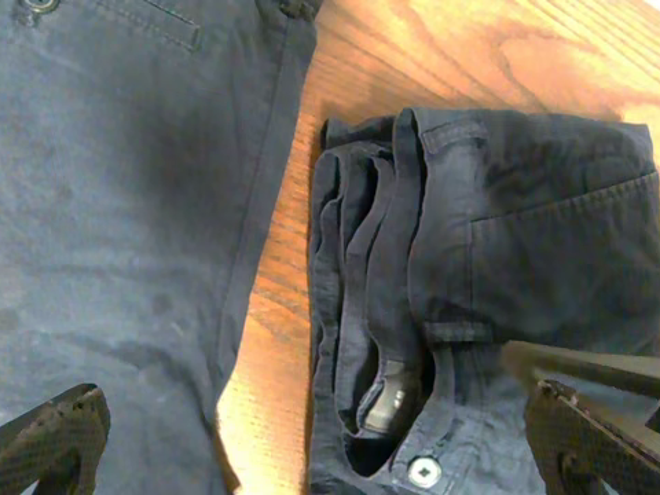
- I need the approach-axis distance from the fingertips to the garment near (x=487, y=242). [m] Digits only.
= 0.16
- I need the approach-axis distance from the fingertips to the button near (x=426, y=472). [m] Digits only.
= 0.09
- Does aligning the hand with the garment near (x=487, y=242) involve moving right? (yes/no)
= Yes
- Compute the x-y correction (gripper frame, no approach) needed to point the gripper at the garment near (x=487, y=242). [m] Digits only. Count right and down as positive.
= (0.09, 0.04)
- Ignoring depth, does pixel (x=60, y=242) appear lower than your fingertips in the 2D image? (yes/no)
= No
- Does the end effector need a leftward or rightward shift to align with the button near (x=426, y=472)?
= right
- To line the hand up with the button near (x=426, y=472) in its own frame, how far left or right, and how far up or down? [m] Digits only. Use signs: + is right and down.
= (0.06, 0.14)
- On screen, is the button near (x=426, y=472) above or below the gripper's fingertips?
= Below
